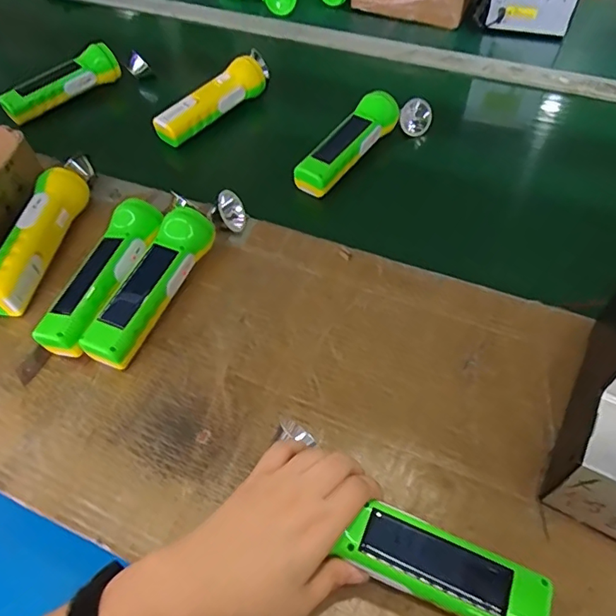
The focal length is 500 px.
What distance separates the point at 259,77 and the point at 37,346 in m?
0.451

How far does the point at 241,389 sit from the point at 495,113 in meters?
0.737

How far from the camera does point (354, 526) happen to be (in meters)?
0.322

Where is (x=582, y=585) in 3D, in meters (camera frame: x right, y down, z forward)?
(0.178, 0.180, 0.325)

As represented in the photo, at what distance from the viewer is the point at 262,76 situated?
682 millimetres

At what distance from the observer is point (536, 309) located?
0.461 meters

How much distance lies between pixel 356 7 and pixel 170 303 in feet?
2.184

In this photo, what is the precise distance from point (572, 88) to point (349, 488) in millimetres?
667

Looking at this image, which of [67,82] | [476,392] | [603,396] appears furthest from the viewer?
[67,82]

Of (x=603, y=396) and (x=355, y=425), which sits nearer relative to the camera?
(x=603, y=396)

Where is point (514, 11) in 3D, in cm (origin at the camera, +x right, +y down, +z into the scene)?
(31.3, -45.1, 76.1)

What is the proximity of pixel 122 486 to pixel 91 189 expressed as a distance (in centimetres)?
35.2

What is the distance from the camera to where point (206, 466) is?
1.272ft

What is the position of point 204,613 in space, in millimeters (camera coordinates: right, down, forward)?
(-57, 168, 274)

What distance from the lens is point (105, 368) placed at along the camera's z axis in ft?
1.452

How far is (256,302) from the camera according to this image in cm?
48.3

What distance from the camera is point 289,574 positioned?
11.10 inches

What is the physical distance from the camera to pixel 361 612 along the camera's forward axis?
0.328 meters

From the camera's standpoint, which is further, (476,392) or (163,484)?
(476,392)

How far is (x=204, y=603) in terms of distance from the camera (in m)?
0.274

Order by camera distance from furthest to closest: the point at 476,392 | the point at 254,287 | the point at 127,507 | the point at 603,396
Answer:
the point at 254,287 > the point at 476,392 > the point at 127,507 > the point at 603,396

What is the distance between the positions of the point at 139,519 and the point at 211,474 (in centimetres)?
5.9

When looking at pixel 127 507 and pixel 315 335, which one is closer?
pixel 127 507
